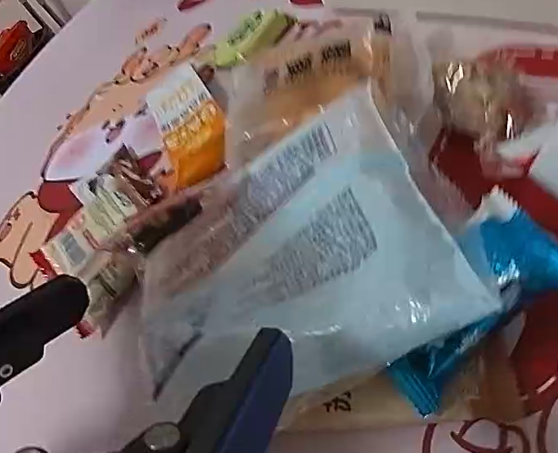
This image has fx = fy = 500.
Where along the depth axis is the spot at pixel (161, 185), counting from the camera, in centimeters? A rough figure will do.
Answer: 32
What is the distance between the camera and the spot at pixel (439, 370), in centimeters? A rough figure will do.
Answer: 15
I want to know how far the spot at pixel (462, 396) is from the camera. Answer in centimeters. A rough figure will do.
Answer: 16
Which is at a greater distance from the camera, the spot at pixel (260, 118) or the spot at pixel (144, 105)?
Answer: spot at pixel (144, 105)
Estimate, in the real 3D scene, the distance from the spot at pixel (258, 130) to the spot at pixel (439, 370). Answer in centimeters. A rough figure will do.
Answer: 15
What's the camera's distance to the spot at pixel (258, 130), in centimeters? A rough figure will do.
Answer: 25
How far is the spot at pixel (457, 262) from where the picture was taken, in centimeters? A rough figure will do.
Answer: 13
